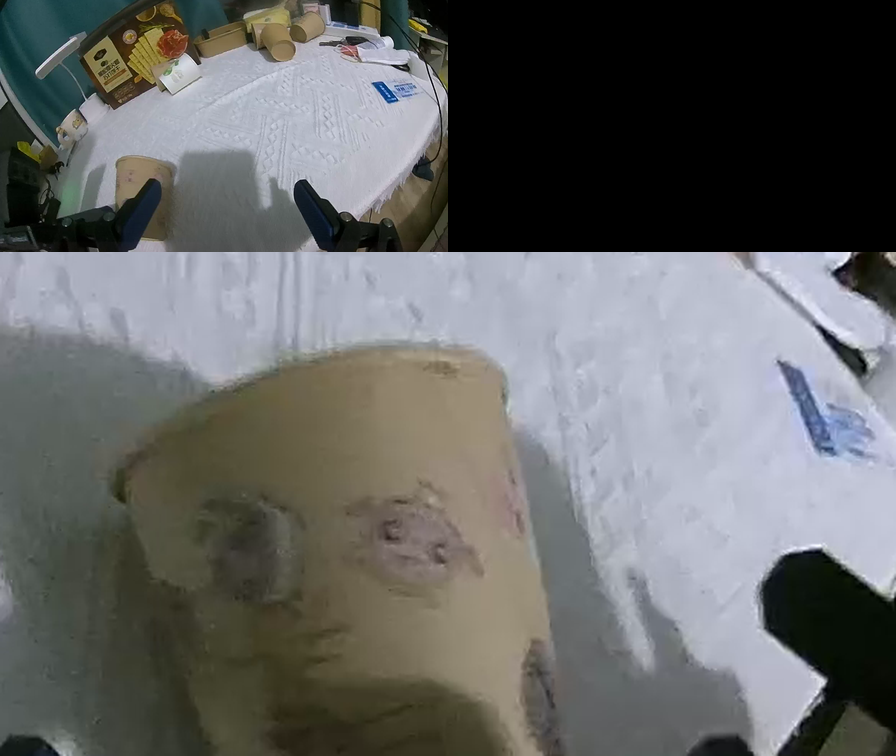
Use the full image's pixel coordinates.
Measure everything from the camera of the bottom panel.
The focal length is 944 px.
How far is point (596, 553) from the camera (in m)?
0.278
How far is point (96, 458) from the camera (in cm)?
18.6
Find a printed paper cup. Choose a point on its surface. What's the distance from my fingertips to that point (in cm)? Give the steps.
Where the fingertips would meet: pixel (368, 741), depth: about 13.1 cm
Printed paper cup: pixel (367, 660), depth: about 13.3 cm
Ahead = object depth - fingertip depth = 13.3 - 13.1 = 0.2 cm
Right of the fingertips: about 0.0 cm
Down from the fingertips: about -1.1 cm
Total distance = sqrt(ahead^2 + right^2 + down^2) = sqrt(0.2^2 + 0.0^2 + (-1.1)^2) = 1.1 cm
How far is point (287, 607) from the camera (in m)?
0.134
